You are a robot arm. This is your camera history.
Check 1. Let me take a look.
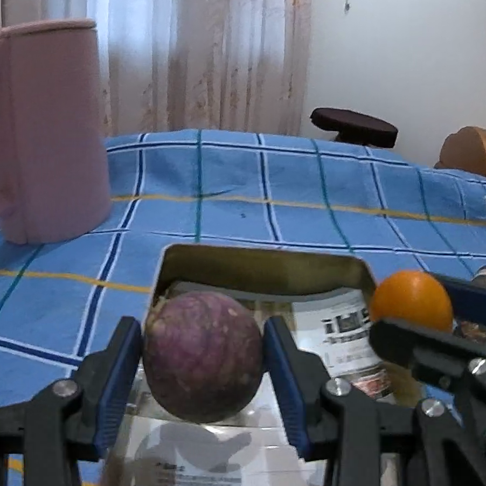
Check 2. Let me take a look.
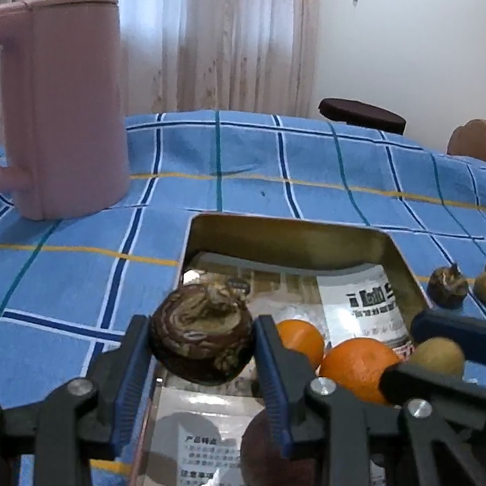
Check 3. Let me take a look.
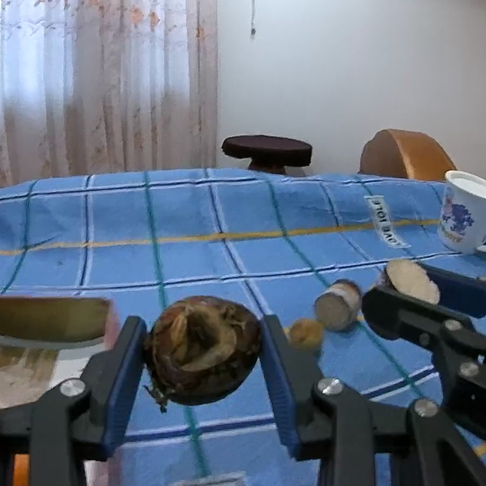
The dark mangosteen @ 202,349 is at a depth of 10 cm.
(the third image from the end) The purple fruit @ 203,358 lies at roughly 10 cm from the camera.
